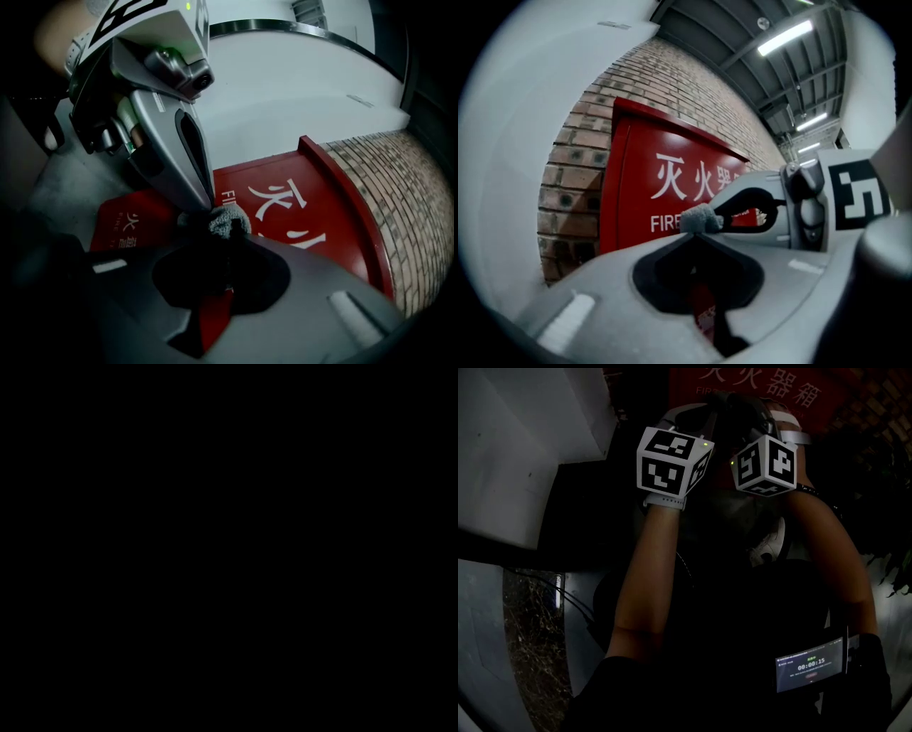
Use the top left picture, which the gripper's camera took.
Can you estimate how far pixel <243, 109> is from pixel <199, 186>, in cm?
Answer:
42.5 cm
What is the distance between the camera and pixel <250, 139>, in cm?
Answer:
40.8 cm
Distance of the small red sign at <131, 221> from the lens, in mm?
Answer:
157 mm
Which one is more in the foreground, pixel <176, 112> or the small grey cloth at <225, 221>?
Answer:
Pixel <176, 112>
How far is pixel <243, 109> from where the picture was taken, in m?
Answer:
0.383 m
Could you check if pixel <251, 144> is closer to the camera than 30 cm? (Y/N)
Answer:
N
